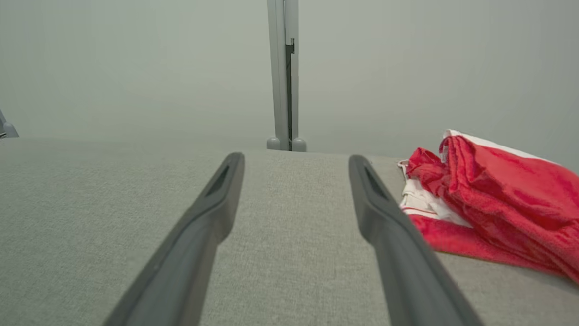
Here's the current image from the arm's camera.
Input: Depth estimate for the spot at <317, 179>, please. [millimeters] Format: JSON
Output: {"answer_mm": 361}
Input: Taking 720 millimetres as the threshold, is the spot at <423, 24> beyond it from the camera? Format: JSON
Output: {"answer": false}
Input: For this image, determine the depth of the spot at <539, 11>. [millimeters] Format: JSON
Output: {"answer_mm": 482}
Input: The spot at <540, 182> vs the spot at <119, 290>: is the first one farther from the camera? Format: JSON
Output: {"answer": true}
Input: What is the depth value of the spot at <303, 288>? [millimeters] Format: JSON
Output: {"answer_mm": 225}
